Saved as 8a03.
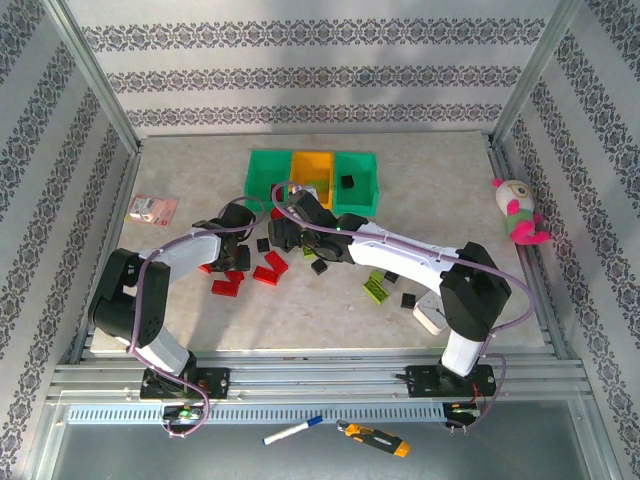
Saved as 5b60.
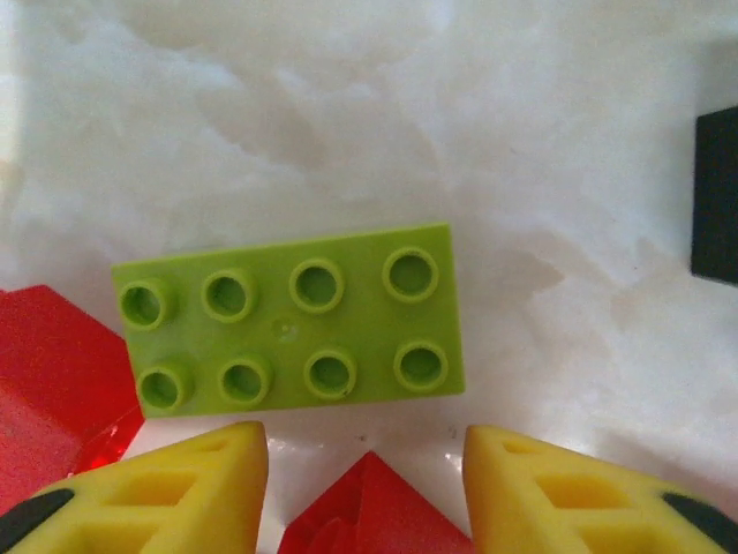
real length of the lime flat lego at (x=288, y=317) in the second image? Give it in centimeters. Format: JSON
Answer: {"estimate_cm": 6.1}
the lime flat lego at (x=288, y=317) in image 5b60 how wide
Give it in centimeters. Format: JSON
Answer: {"estimate_cm": 3.0}
